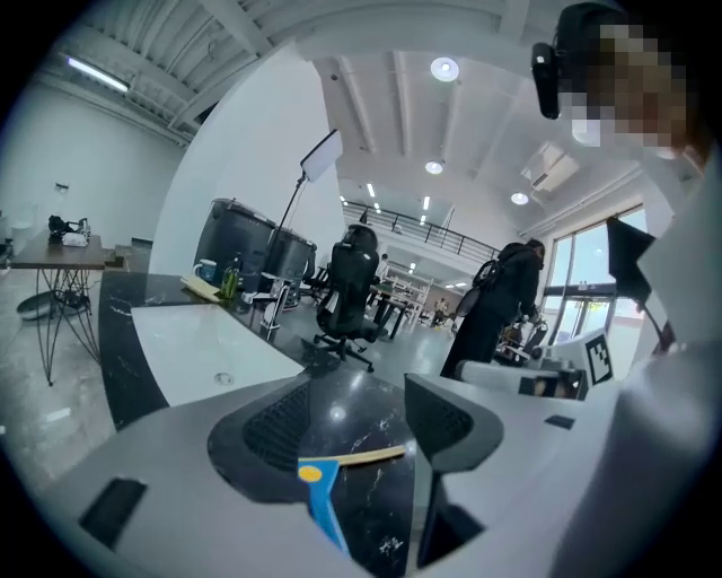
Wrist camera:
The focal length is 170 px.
Question: How much farther into the scene does the spot at pixel 262,218 lie than the spot at pixel 291,348? Roughly is fine.
Answer: 0.8 m

Question: How much farther into the scene does the spot at pixel 329,180 lie than the spot at pixel 318,388? Roughly is fine.
Answer: 2.7 m

Question: How much farther into the scene does the spot at pixel 448,292 lie than the spot at pixel 380,351? Roughly is fine.
Answer: 3.5 m

Question: distance the spot at pixel 262,218 and the spot at pixel 291,348
Roughly is fine.
Answer: 1.3 m

Question: How far is it from the spot at pixel 248,209 over to the spot at pixel 448,292? Roughly is fine.
Answer: 6.2 m

